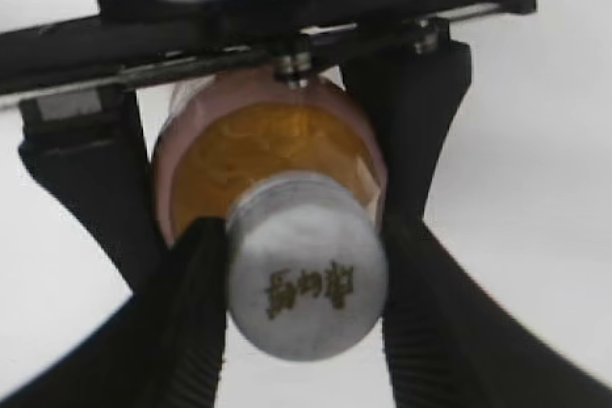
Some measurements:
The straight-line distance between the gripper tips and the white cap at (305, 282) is 0.014 m.
